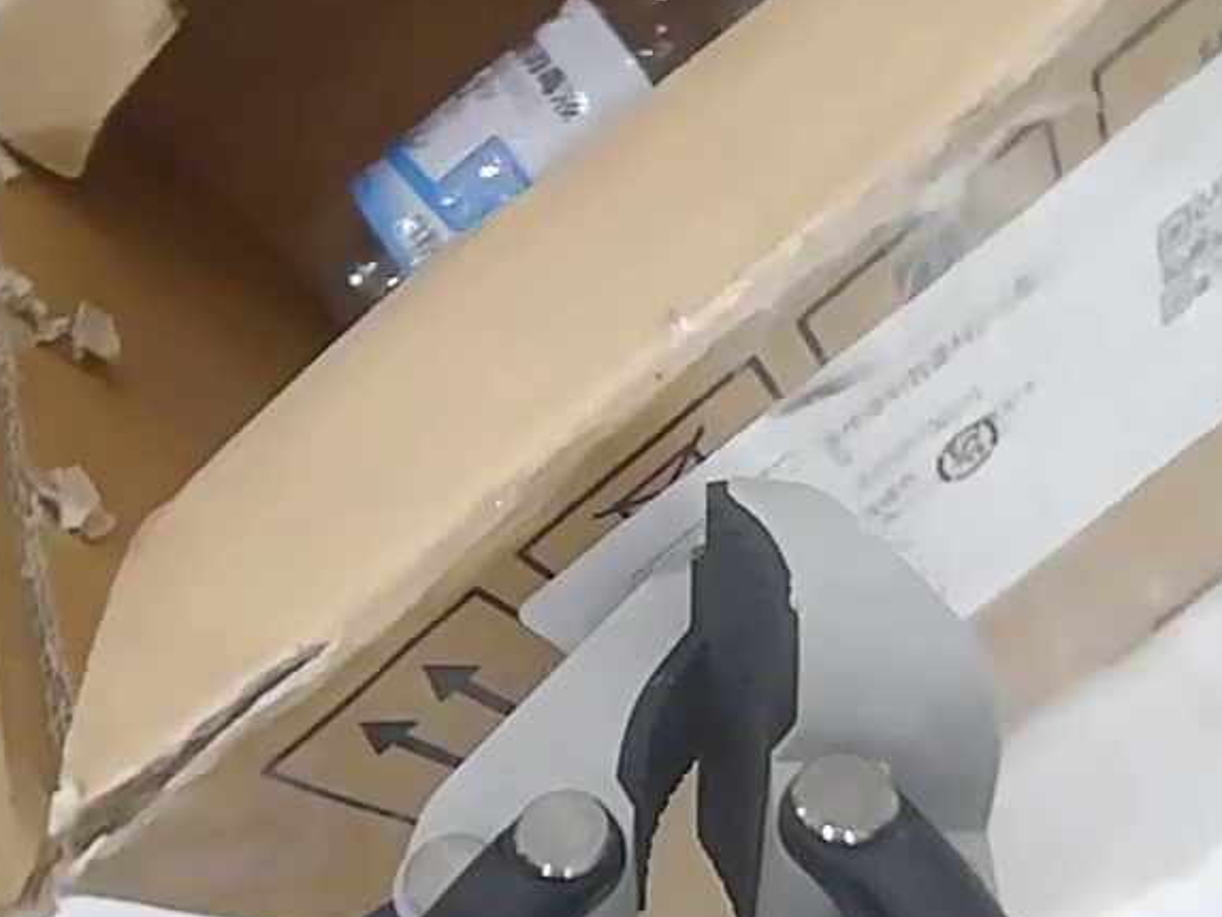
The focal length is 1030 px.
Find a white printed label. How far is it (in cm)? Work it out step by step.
Pixel: (570, 84)
Edge pixels: (373, 234), (619, 36)
Span in pixels = √((619 - 373)² + (234 - 36)²) = 316 px
True span ≈ 9.1 cm
Distance from the camera = focal length · true span / span in pixels = 1030 · 9.1 / 316 = 29.7 cm
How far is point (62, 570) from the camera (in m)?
0.17
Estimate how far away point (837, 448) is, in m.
0.14
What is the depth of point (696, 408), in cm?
12.5
